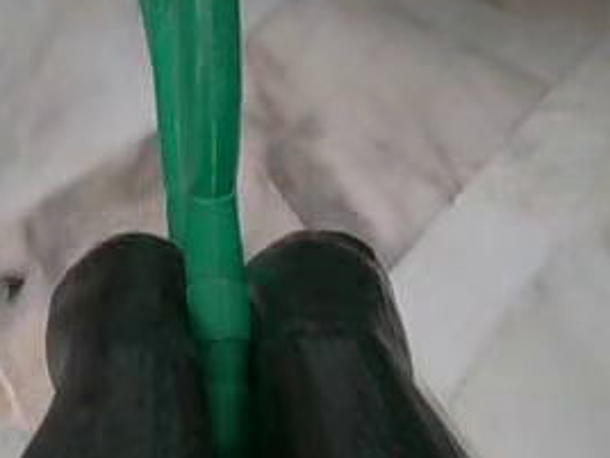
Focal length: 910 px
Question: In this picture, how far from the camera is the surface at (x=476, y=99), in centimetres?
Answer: 99.8 centimetres

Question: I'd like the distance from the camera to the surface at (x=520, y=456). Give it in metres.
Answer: 0.817 metres

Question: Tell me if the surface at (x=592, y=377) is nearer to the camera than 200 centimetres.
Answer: Yes

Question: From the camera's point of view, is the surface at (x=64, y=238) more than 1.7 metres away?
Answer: No

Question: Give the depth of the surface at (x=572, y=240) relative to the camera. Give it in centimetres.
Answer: 92.5 centimetres

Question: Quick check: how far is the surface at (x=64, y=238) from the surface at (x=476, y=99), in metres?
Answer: 0.446 metres

